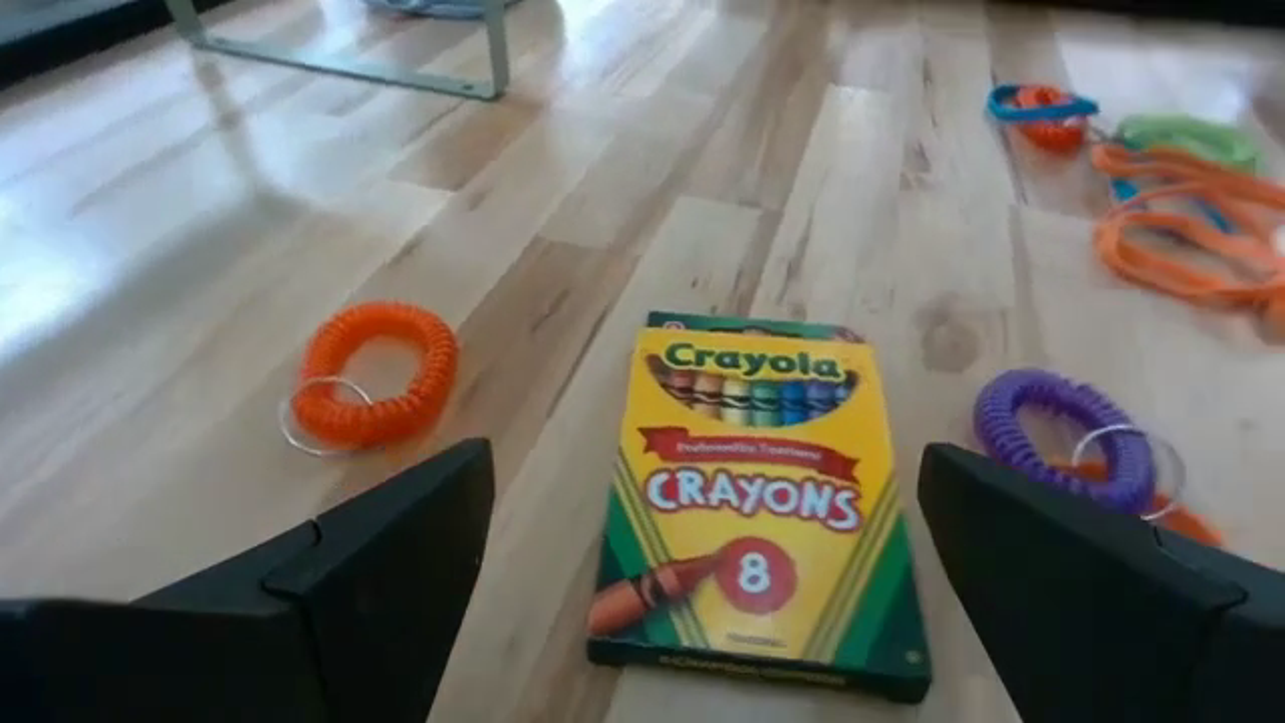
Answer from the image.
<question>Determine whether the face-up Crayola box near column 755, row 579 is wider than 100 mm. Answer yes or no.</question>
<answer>no</answer>
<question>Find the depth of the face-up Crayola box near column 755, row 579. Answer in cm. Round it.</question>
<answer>14 cm</answer>
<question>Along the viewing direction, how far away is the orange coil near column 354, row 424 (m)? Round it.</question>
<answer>0.17 m</answer>
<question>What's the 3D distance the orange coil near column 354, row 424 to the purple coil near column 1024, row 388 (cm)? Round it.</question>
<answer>19 cm</answer>
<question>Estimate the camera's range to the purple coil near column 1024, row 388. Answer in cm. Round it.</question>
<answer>19 cm</answer>
